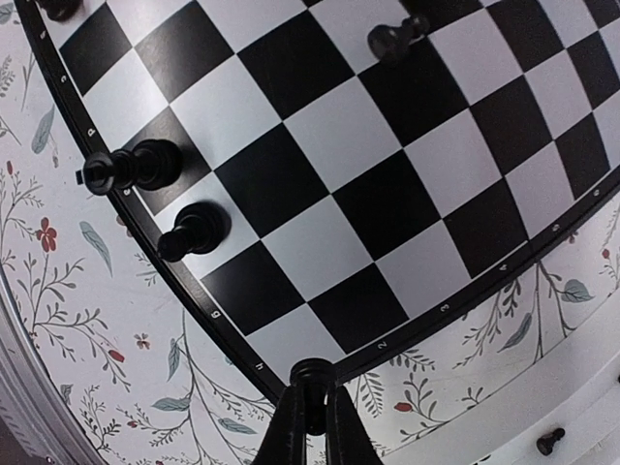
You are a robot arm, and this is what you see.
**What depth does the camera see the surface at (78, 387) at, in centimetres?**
16.9cm

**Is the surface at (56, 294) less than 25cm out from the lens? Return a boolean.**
True

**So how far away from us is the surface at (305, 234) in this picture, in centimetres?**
12.4cm

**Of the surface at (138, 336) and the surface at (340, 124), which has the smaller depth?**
The surface at (340, 124)

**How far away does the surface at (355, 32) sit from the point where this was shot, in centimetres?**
10.5cm

